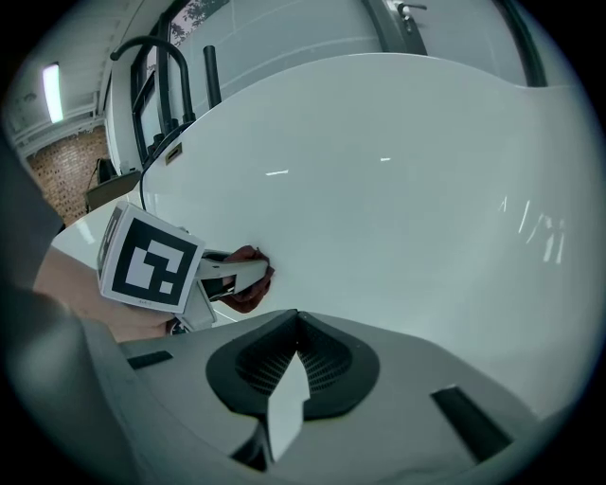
Which of the spot at <232, 290> and the spot at <287, 314> is at the greater distance from the camera?
the spot at <232, 290>

At what distance from the camera does the spot at <185, 148> appear? No need to be exact.
23 cm

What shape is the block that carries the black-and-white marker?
It is shaped like a cube.

The spot at <293, 324> or the point at <249, 292>, farther from camera?
the point at <249, 292>

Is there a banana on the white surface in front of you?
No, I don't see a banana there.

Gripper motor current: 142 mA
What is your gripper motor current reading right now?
My gripper motor current reads 142 mA.

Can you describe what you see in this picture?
I see a wide, glossy white surface with a gripper at the bottom edge, another device with a black-and-white marker on the left next to a reddish-brown item, and a room with a brick wall and a ceiling light behind.

